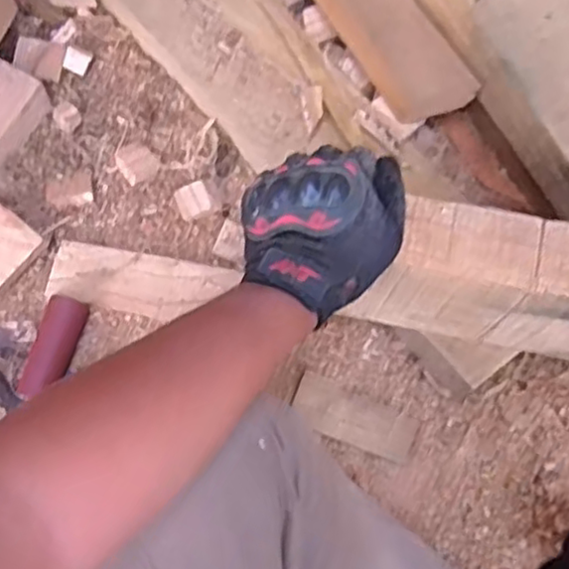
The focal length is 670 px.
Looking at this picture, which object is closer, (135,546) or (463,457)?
(135,546)

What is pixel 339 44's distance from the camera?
2.358 feet

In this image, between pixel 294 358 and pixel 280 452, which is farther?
pixel 294 358

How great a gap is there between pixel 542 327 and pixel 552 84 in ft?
0.696

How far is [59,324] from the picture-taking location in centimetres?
62.3

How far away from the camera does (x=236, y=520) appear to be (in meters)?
0.426

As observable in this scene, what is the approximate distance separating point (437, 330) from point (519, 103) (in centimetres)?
21.2

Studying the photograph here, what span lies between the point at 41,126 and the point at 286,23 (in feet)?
0.892

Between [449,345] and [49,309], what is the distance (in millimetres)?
375

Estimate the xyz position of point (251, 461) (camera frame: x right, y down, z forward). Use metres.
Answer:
(-0.023, 0.118, 0.436)

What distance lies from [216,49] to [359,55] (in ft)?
0.455

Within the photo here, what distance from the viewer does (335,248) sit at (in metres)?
0.466

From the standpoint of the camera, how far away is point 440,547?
1.957 ft

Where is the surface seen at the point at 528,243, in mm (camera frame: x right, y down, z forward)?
(172, -25, 523)

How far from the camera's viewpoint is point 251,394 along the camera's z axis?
421 mm

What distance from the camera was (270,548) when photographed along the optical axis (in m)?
0.432

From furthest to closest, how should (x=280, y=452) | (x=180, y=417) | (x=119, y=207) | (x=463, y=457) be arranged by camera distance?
(x=119, y=207)
(x=463, y=457)
(x=280, y=452)
(x=180, y=417)

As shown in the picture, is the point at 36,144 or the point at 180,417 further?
the point at 36,144

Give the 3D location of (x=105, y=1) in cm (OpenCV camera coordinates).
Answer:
(-18.9, -28.7, 72.5)

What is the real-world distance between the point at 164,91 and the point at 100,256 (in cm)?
18.4

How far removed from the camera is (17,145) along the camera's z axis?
2.297ft

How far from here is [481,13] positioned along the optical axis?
2.163 ft

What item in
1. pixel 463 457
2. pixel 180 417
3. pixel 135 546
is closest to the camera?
pixel 180 417
